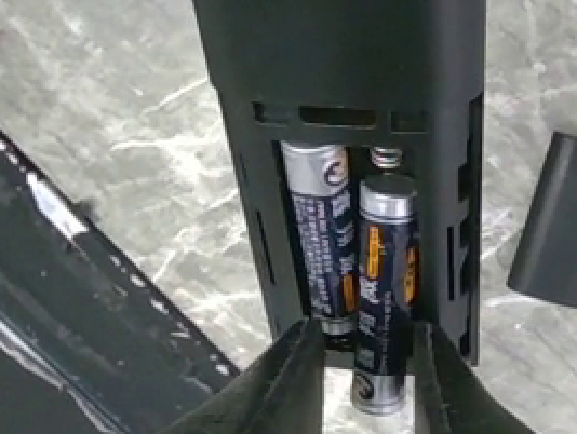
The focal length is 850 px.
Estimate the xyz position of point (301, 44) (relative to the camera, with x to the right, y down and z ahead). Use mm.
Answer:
(2, -23, 113)

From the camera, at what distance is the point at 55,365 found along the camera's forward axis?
380mm

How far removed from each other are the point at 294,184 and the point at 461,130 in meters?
0.027

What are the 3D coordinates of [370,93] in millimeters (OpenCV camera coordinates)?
(11, -16, 114)

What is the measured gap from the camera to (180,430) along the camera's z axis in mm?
96

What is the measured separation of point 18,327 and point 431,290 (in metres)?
0.276

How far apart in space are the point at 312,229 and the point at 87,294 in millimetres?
245

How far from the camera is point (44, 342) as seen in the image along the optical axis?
375 mm

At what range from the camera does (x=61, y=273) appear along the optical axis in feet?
1.181

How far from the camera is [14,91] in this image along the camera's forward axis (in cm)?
33.1

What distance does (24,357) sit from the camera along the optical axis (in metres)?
0.379

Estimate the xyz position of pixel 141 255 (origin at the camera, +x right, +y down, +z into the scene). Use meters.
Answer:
(-0.058, 0.016, 0.350)

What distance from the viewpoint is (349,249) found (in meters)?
0.138

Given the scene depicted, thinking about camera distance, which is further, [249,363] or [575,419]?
[575,419]

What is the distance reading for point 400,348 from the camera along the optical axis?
0.145 meters

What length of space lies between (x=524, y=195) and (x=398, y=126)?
0.196 m

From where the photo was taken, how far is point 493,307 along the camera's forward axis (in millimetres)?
324

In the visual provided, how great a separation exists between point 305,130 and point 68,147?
22.9 centimetres

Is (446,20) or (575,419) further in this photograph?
(575,419)

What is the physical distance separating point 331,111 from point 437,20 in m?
0.023
